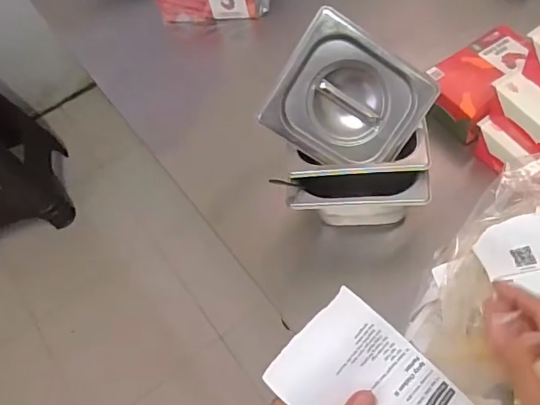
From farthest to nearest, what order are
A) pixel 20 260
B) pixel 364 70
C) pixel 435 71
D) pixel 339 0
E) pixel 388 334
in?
pixel 20 260, pixel 339 0, pixel 435 71, pixel 364 70, pixel 388 334

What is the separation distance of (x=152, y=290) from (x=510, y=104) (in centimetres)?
114.2

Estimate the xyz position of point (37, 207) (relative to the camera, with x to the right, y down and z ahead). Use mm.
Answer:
(-758, 15, 1848)

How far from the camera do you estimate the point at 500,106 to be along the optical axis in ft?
2.077

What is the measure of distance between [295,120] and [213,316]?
3.218 ft

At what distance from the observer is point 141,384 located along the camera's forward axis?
4.636 feet

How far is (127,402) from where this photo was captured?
140.4 centimetres

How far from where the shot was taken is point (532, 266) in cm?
45.2

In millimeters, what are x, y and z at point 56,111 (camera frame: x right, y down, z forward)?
(-776, -343, 2044)

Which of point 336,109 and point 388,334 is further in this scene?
point 336,109

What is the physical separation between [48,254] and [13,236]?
12.2 cm

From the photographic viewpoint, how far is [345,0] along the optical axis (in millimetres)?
1285

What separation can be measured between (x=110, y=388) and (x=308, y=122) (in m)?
1.105

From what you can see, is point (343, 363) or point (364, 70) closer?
point (343, 363)

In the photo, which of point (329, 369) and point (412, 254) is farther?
point (412, 254)

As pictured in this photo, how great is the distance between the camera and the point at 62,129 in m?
2.079

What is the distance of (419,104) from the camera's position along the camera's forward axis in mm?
623

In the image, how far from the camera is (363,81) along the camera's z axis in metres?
0.609

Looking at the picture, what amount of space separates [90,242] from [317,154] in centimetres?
137.9

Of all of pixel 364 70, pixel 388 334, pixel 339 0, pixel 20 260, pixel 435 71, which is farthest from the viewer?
pixel 20 260

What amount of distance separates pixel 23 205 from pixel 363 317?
68.36 inches

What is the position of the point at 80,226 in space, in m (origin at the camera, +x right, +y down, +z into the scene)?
(-0.629, 0.081, 1.867)

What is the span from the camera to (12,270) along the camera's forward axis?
1.807 m
